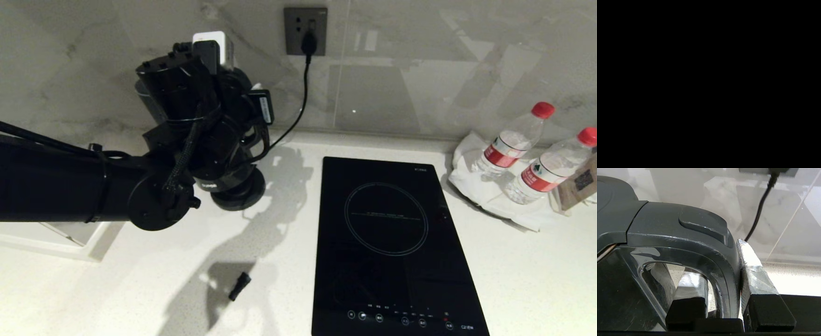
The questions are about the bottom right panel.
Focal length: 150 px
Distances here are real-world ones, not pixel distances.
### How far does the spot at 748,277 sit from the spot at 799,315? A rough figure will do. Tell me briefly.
36 centimeters or so.

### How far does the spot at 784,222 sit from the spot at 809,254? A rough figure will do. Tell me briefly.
14 centimeters or so.

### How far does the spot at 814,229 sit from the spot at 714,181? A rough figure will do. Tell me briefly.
24 centimeters or so.

